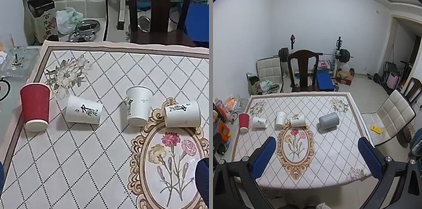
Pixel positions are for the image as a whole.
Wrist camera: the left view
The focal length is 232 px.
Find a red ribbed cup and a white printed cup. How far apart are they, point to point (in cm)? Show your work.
Red ribbed cup: at (36, 108), depth ≈ 58.5 cm
White printed cup: at (83, 109), depth ≈ 57.9 cm
Gap across the image ≈ 12.4 cm
Depth gap = 58.5 - 57.9 = 0.6 cm
Straight-line distance = √(gap across the image² + depth gap²) = √(12.4² + 0.6²) = 12.4 cm
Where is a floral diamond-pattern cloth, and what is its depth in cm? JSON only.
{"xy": [97, 194], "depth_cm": 49.1}
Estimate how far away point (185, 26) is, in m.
1.715
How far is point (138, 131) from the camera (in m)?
0.594
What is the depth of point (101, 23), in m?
1.460
